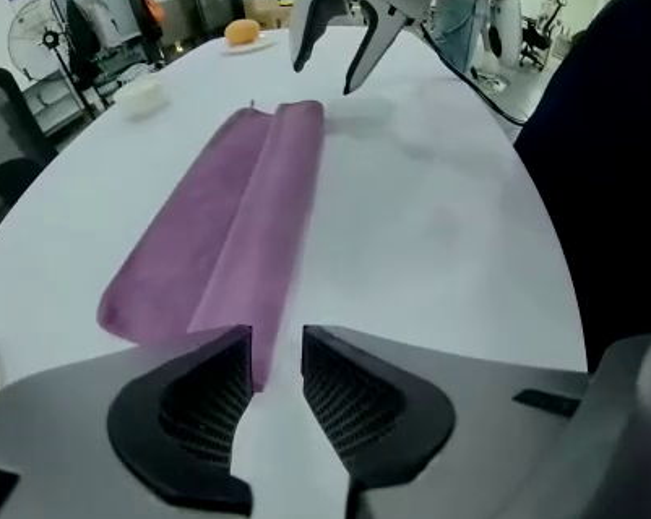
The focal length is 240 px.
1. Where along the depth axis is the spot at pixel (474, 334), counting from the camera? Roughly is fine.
6 inches
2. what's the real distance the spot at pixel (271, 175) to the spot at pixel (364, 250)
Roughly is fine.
4 inches
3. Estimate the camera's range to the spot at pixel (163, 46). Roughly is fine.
79 inches
